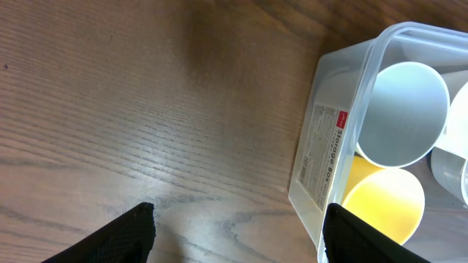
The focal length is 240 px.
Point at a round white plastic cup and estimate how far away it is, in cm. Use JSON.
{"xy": [405, 119], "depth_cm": 20.0}
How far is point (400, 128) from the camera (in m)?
0.20
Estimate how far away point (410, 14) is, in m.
0.24
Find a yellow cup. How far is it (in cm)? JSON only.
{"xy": [384, 193], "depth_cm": 20.1}
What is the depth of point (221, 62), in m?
0.23
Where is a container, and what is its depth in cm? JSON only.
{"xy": [433, 46], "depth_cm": 15.9}
